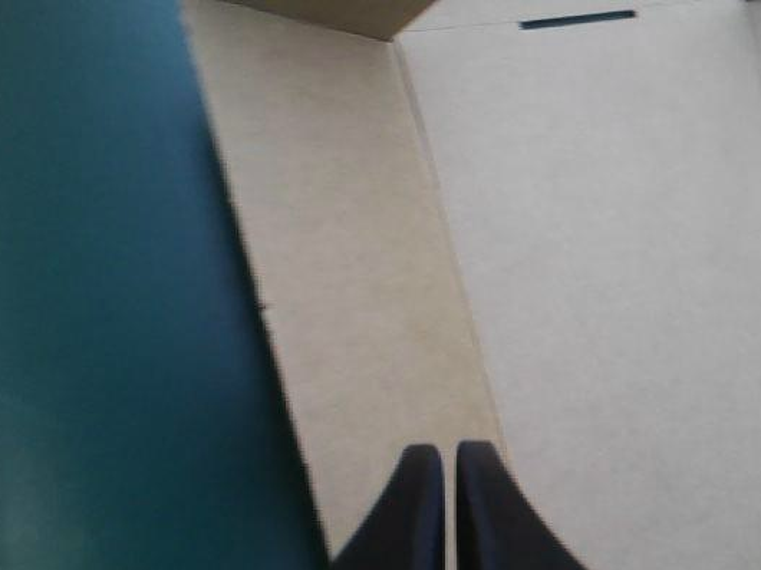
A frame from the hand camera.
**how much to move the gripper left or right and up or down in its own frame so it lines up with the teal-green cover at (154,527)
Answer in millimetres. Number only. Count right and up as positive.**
(-103, -91)

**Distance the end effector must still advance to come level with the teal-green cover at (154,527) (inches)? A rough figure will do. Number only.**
4

